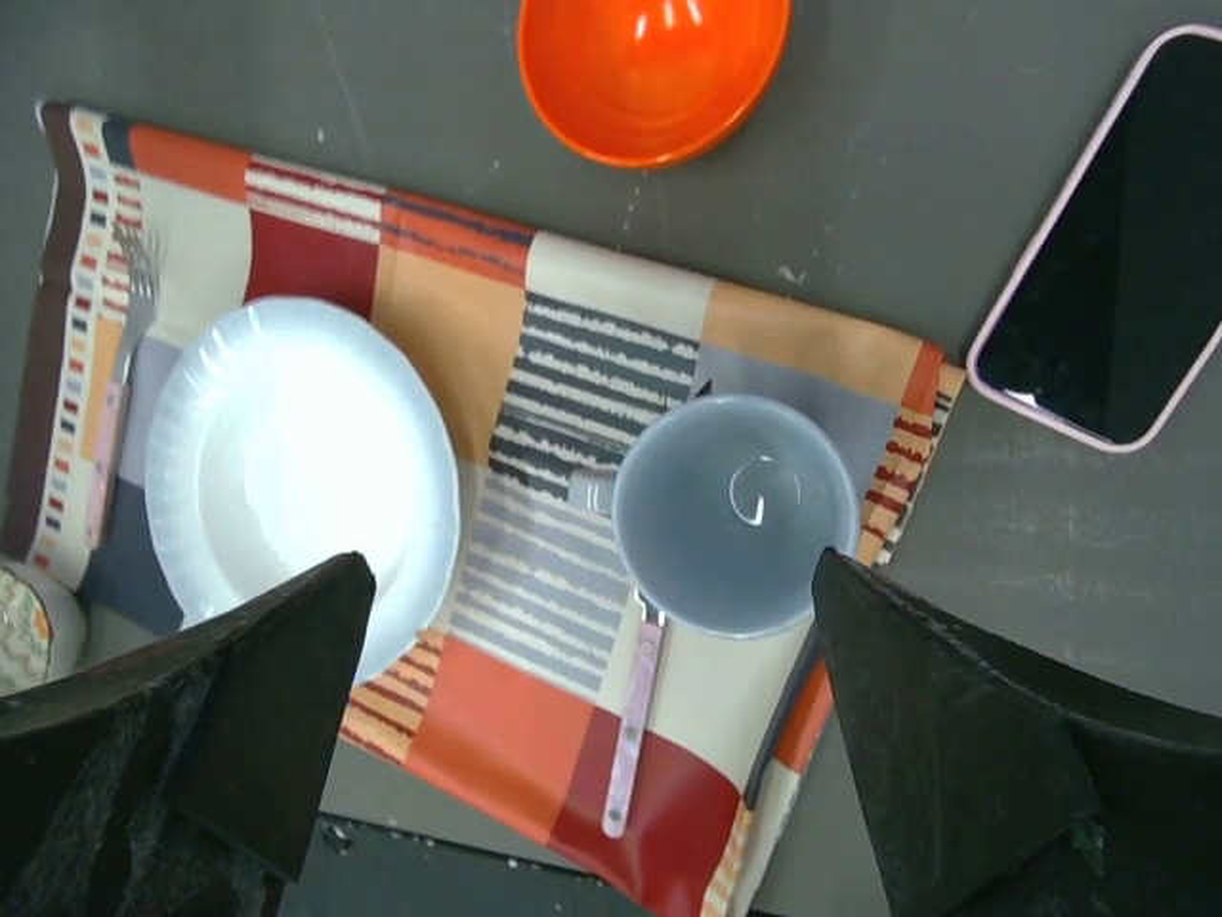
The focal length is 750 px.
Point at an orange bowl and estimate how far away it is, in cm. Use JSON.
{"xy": [653, 65], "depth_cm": 32.5}
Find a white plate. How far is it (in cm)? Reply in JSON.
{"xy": [304, 476], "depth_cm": 42.5}
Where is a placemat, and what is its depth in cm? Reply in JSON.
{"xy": [514, 738], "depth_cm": 40.3}
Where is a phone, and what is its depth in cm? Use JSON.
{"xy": [1117, 289], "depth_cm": 28.8}
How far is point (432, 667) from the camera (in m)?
0.419
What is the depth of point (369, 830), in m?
0.446
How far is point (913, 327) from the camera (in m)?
0.324
